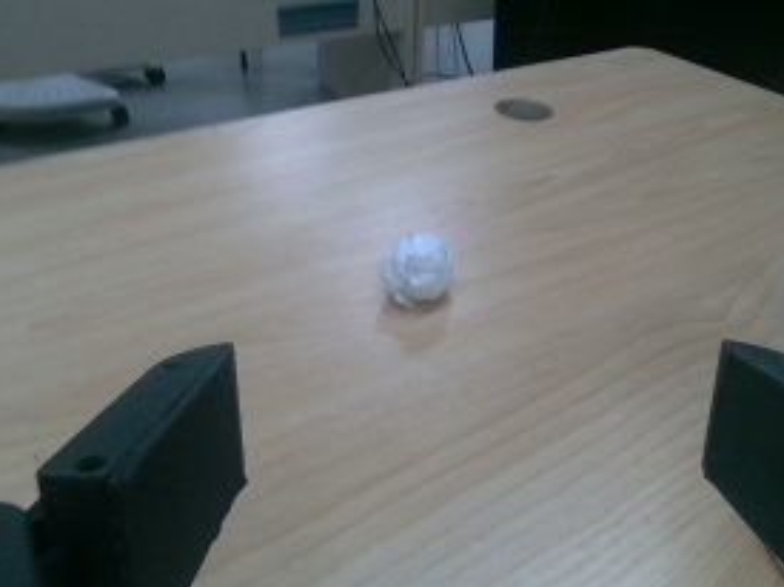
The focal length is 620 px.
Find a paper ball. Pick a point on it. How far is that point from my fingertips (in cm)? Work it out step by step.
Where the fingertips would meet: pixel (463, 383), depth ≈ 11.4 cm
Paper ball: pixel (417, 266), depth ≈ 29.6 cm
Ahead = object depth - fingertip depth = 29.6 - 11.4 = 18.2 cm
Right of the fingertips ≈ -0.6 cm
Down from the fingertips ≈ -4.4 cm
Straight-line distance = sqrt(ahead^2 + right^2 + down^2) = sqrt(18.2^2 + (-0.6)^2 + (-4.4)^2) = 18.7 cm
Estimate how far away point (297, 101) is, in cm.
204.8
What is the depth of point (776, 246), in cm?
37.2
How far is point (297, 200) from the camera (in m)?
0.386
